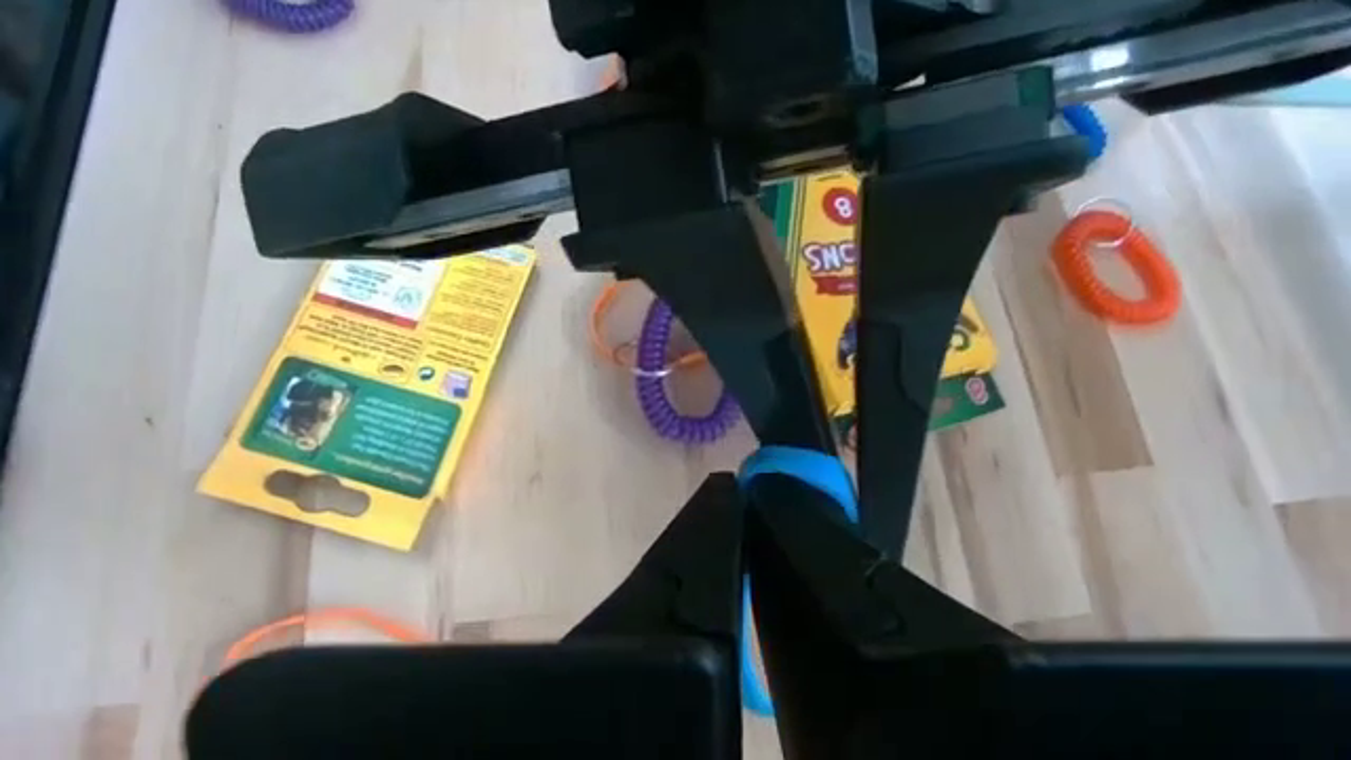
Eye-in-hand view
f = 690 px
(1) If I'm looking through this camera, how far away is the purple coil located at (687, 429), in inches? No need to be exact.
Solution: 9 in.
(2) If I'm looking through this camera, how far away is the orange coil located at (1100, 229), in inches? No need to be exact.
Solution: 12 in.
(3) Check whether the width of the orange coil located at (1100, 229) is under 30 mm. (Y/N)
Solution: N.
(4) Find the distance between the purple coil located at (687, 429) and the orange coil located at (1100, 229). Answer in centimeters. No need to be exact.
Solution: 20 cm.
